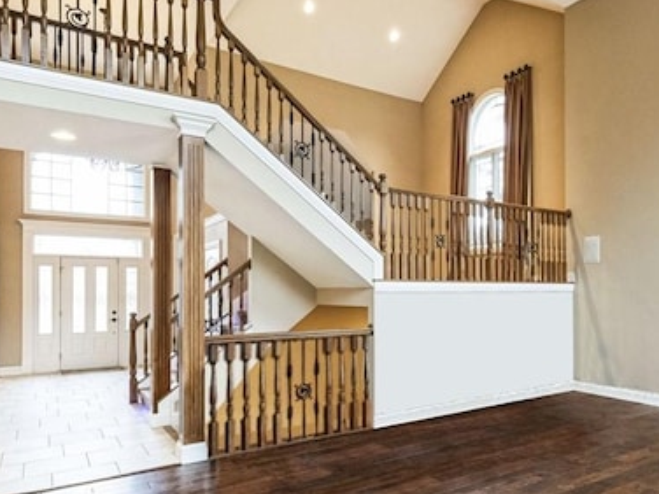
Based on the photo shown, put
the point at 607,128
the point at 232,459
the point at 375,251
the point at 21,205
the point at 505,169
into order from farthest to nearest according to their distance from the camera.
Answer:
1. the point at 21,205
2. the point at 505,169
3. the point at 607,128
4. the point at 375,251
5. the point at 232,459

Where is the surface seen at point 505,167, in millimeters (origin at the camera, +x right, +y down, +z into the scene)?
(2749, -1229, 7758)

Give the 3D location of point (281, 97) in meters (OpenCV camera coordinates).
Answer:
(-0.40, -1.34, 4.86)

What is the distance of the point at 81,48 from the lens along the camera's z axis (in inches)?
168

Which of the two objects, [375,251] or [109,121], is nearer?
[109,121]

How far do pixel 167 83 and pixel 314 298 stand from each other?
130 inches

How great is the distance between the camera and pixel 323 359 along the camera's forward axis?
16.0 ft

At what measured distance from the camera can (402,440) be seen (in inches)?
176

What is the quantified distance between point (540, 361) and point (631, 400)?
3.71 ft

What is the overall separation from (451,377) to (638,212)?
300cm

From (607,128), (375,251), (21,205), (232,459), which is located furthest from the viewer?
(21,205)

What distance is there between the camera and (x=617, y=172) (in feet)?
19.7

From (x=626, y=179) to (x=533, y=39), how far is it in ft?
9.64

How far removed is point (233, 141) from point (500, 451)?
3.43 m

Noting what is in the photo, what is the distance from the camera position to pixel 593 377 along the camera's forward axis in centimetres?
609

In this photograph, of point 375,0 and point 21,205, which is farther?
point 21,205

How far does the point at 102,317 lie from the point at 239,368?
5.14 meters

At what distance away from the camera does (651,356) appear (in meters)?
5.45

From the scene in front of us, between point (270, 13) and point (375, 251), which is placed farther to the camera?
point (270, 13)

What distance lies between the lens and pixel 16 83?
12.6 feet

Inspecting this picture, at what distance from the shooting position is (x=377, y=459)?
3.96 metres

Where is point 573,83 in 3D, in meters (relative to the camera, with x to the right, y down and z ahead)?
(3.30, -2.19, 6.68)

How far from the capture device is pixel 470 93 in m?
8.82
